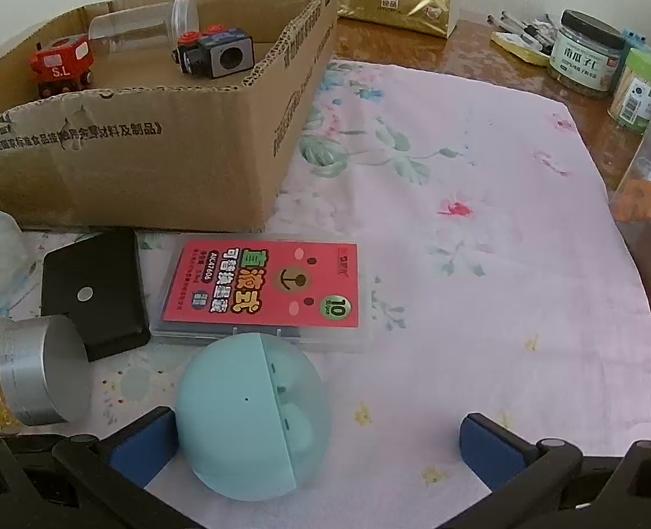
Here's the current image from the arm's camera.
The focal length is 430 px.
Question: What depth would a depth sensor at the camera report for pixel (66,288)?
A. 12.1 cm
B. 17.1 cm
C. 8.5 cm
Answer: B. 17.1 cm

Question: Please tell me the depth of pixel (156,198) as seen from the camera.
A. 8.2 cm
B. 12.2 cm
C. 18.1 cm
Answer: C. 18.1 cm

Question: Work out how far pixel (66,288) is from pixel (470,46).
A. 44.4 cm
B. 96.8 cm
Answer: A. 44.4 cm

